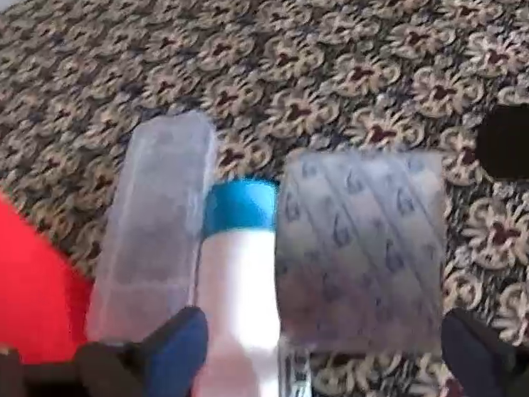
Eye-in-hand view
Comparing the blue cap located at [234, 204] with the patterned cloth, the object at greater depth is the patterned cloth.
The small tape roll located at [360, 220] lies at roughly 179 mm from the camera.
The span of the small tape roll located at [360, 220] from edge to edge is 57 mm.
